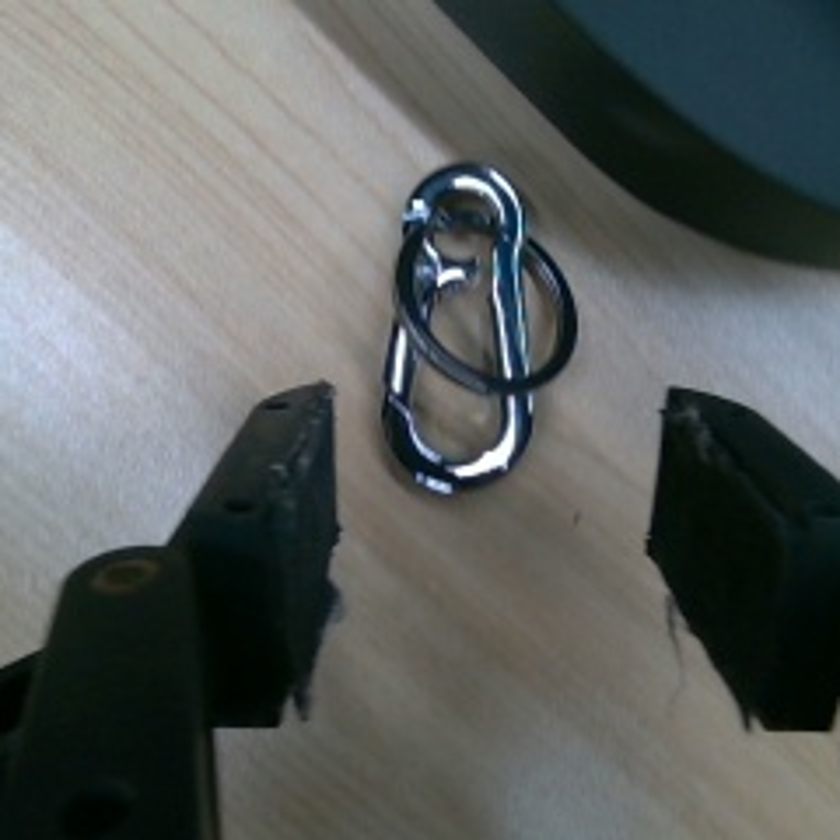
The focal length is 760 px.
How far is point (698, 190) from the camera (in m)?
0.108
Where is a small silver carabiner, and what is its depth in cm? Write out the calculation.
Pixel: (428, 271)
Edges: (466, 488), (500, 174)
Size in pixels = √((500 - 466)² + (488 - 174)²) = 316 px
Actual size ≈ 5.0 cm
Depth = focal length × actual size / size in pixels = 760 × 5.0 / 316 = 12.0 cm
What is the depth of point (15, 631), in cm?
12.2
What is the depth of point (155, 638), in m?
0.061
